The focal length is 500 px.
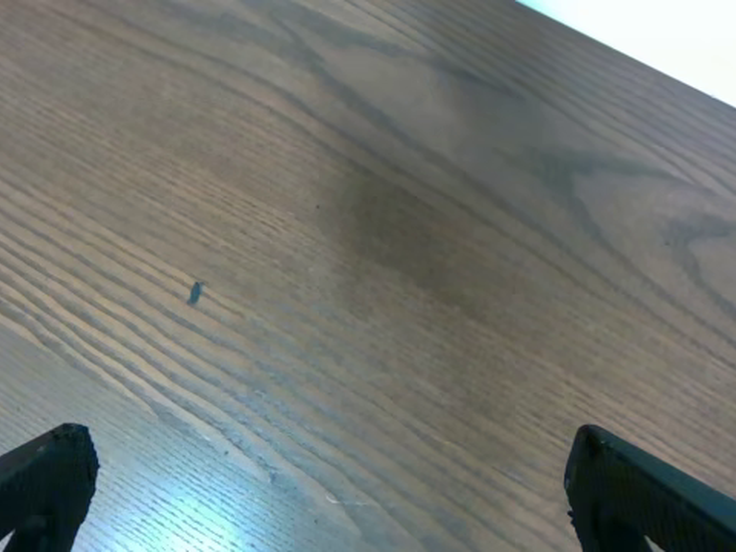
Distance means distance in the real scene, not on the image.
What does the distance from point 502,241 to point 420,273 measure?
0.055 metres

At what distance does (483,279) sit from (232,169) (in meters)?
0.172

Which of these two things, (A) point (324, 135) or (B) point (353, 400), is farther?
(A) point (324, 135)

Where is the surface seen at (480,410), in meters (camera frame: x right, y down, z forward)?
(0.066, 0.079, 0.299)

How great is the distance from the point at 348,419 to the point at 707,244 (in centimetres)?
25.0

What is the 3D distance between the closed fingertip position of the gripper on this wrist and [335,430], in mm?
203

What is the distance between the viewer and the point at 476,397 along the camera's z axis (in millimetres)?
300

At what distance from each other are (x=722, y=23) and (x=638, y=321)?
8.42 inches

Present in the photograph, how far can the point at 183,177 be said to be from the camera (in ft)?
1.008

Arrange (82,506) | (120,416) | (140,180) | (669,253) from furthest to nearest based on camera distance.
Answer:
(669,253), (140,180), (120,416), (82,506)

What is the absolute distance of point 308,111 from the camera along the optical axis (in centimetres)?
32.2

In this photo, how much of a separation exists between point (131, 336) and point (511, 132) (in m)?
0.272

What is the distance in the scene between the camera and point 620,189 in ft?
1.090

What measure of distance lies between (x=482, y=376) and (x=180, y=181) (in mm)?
222

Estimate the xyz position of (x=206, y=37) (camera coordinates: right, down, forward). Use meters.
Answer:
(-0.109, -0.161, 0.325)

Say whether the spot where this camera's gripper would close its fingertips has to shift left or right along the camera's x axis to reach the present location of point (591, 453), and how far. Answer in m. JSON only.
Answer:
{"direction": "right", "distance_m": 0.047}

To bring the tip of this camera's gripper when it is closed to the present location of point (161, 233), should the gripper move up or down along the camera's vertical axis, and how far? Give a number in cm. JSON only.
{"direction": "up", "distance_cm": 6.0}

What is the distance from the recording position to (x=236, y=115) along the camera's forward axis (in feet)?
1.042

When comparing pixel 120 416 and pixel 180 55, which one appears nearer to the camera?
pixel 120 416

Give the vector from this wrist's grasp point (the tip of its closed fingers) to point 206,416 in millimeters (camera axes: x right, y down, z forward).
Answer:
(-85, 48, 189)

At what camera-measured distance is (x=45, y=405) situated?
10.85 inches

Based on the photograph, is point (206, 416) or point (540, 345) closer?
point (206, 416)

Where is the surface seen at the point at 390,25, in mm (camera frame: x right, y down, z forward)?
(14, -170, 338)

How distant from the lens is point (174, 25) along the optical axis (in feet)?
1.067

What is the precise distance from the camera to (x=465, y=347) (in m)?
0.305

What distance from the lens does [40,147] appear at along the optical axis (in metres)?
0.302

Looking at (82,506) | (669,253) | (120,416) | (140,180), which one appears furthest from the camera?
(669,253)
